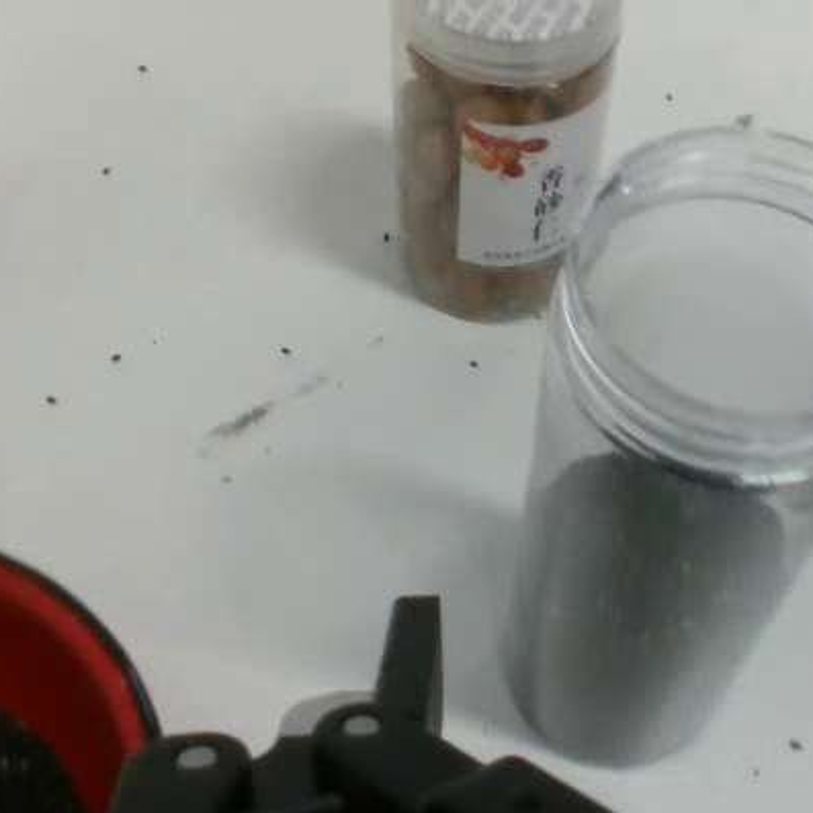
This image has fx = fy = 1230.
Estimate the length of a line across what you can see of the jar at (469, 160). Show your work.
True size ~ 6.1 cm
Endpoints: (398, 160), (598, 160)
Size in the image = 598 - 398 = 200 px
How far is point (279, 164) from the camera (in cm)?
44.3
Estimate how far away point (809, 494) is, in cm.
21.4
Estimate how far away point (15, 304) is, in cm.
40.6
